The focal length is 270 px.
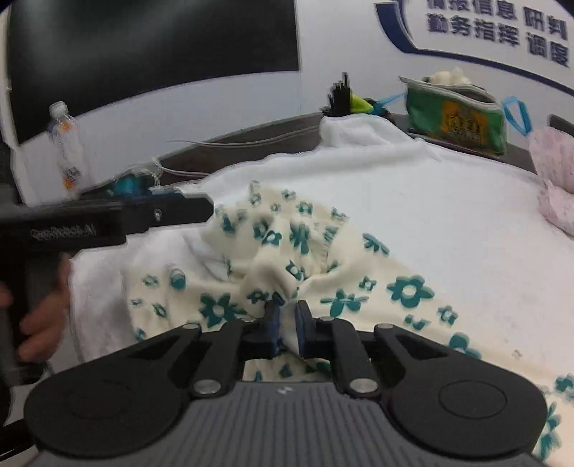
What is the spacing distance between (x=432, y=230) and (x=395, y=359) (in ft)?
0.808

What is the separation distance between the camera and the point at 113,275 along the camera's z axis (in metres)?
0.238

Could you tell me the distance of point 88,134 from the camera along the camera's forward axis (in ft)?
4.051

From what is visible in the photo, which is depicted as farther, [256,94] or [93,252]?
[256,94]

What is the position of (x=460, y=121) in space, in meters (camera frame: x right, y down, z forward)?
(0.412, -0.293, 0.489)

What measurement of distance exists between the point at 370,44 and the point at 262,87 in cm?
124.2

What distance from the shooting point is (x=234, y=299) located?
16.5cm

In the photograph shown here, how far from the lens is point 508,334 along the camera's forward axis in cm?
14.6

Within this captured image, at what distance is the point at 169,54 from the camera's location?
4.467ft

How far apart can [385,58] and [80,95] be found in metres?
2.608

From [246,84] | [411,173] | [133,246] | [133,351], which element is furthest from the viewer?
[246,84]

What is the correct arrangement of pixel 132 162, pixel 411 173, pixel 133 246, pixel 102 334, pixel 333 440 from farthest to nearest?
pixel 132 162
pixel 411 173
pixel 133 246
pixel 102 334
pixel 333 440

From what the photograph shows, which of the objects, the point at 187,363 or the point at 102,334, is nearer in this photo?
the point at 187,363

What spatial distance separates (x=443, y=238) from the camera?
25.6 centimetres

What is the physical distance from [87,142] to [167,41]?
0.864 meters

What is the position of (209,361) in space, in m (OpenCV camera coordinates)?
(-0.022, 0.033, 0.069)

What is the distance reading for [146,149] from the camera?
158.5 centimetres

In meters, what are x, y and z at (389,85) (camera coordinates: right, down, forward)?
(1.018, -1.588, 2.191)

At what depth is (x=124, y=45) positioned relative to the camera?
111.1 cm

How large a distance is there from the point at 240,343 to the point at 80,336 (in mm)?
195

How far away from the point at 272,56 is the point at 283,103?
0.480 m

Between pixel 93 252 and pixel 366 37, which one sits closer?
pixel 93 252

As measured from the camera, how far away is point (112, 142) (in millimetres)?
1382
